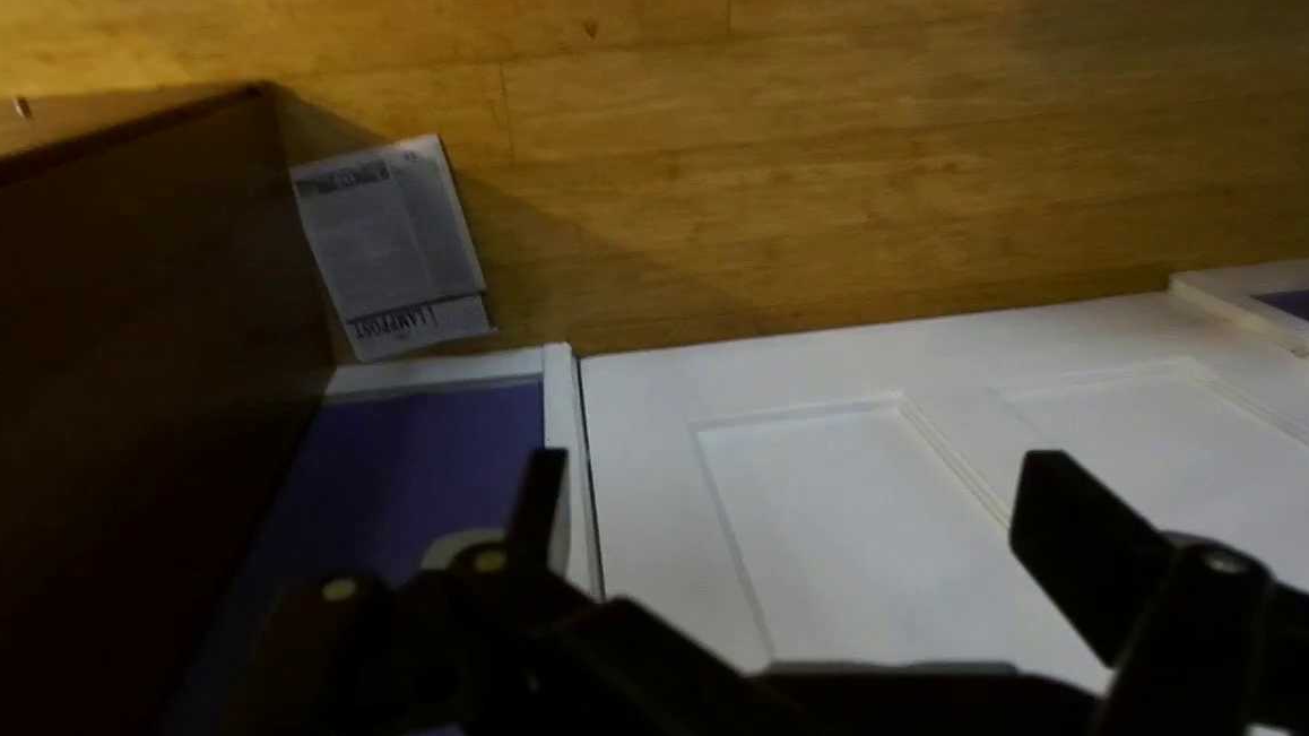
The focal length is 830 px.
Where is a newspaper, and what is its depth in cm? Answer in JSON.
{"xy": [382, 215], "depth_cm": 109.0}
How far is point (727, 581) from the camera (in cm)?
75.3
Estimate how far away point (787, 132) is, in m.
1.109
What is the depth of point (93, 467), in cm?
59.3
